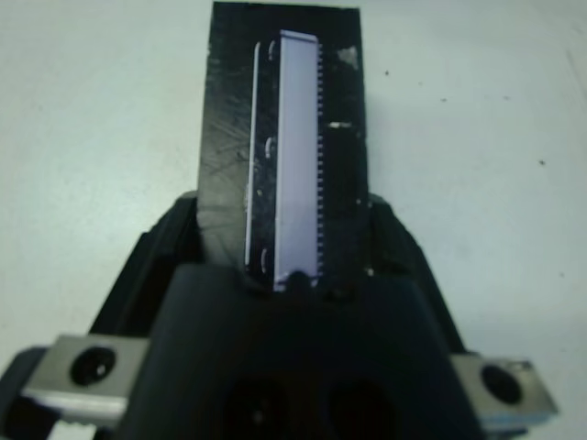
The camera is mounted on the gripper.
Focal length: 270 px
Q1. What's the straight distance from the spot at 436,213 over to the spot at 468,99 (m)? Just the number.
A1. 0.065

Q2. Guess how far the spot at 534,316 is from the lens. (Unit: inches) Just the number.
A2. 4.5

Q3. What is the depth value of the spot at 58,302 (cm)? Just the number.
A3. 9.9

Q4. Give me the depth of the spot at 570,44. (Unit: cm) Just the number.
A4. 15.1

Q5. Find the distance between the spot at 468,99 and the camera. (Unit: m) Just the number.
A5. 0.135

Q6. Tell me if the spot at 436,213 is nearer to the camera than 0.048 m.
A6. No

